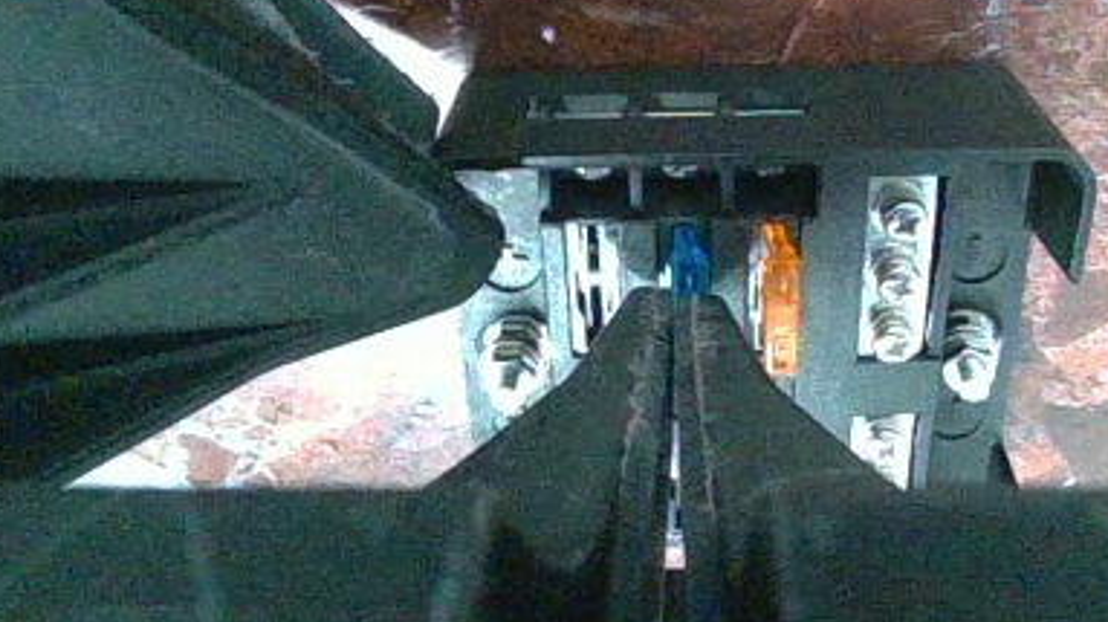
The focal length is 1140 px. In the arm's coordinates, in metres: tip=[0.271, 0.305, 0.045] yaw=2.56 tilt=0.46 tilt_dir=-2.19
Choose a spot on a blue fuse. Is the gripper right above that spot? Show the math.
Blue fuse: pixel (689, 267)
Where the gripper would land: (639, 284)
Offset right in the image ~ 0.007 m
Offset up in the image ~ 0.004 m
Image right, in the arm's axes = (cos(yaw), sin(yaw)) = (cos(2.56), sin(2.56)) = (-0.836, 0.549)
Image up, in the arm's axes = (-sin(yaw), cos(yaw)) = (-0.549, -0.836)
Move = offset right * image right + offset up * image up = 0.007 * (-0.836, 0.549) + 0.004 * (-0.549, -0.836) = (-0.008, 0.000) m
New position = tip + move = (0.271, 0.305) + (-0.008, 0.000) = (0.263, 0.305) m
Distance to move = sqrt((-0.008)**2 + 0.000**2) = 0.008 m
Lined up (within 0.02 m)? 0.008 < 0.02, so yes
